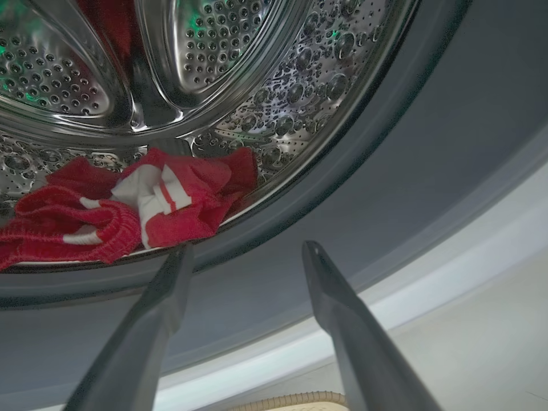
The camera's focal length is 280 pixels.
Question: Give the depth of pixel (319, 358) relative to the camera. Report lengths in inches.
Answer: 7.5in

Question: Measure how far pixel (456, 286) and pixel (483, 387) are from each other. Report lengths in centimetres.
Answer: 40.7cm

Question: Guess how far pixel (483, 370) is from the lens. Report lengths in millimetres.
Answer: 443mm

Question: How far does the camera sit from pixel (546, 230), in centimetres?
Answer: 14.5cm

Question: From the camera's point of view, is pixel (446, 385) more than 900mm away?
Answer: no

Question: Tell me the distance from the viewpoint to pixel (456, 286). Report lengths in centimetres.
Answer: 16.9cm

